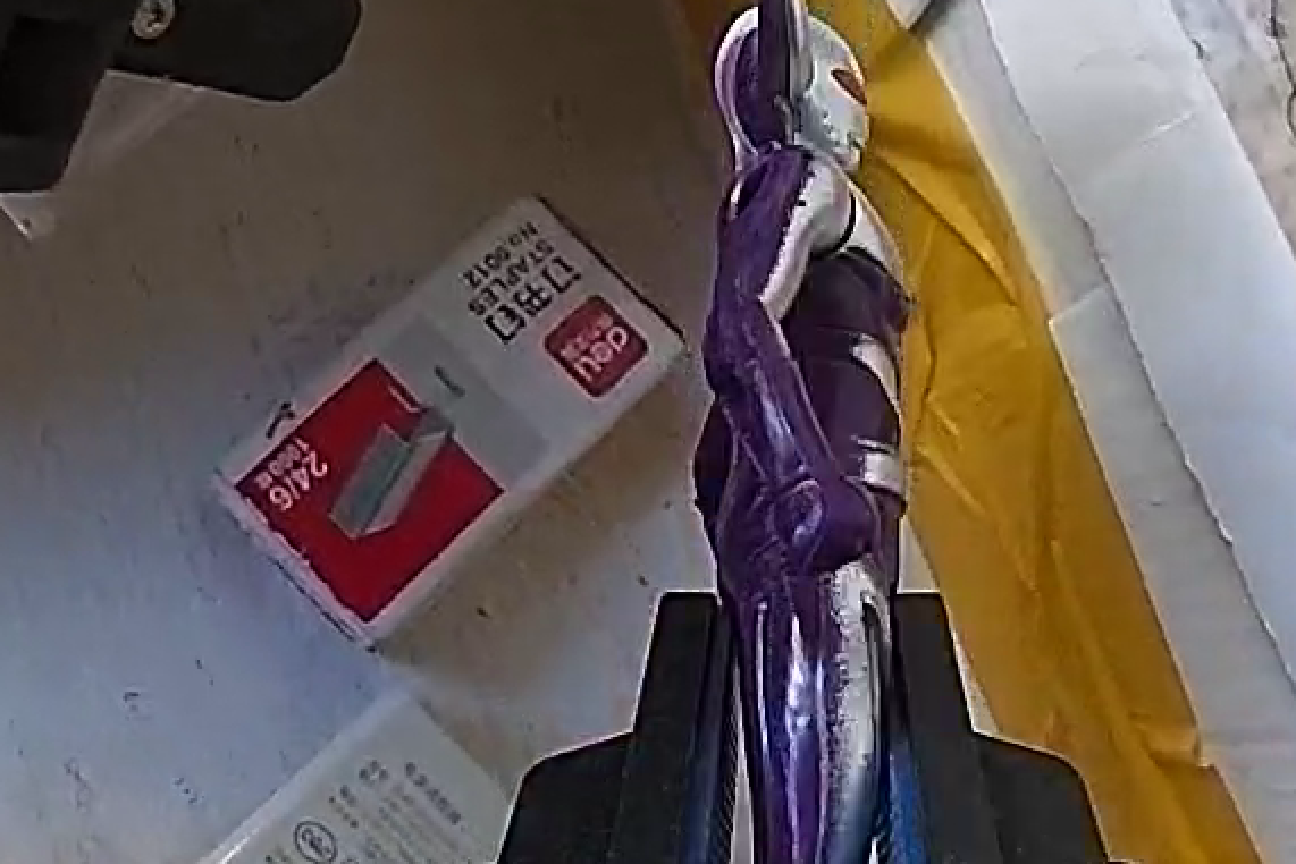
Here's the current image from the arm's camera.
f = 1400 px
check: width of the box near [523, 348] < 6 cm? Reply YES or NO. YES
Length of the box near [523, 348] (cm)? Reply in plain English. around 6.9 cm
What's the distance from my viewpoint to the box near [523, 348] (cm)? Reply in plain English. Close to 21.3 cm.
